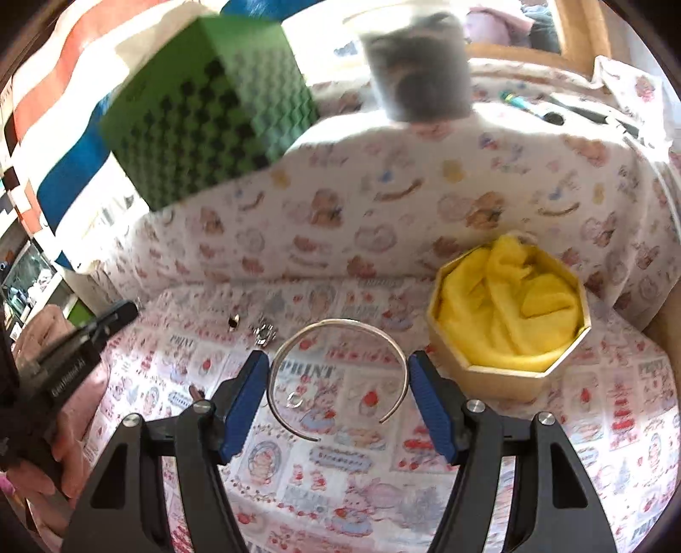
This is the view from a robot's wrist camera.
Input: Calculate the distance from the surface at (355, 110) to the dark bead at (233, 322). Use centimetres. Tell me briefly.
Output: roughly 26.5 centimeters
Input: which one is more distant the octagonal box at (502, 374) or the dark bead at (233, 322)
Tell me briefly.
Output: I think the dark bead.
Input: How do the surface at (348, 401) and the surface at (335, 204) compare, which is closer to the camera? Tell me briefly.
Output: The nearer one is the surface at (348, 401).
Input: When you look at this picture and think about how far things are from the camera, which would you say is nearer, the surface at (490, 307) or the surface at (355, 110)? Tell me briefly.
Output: The surface at (490, 307) sits closer.
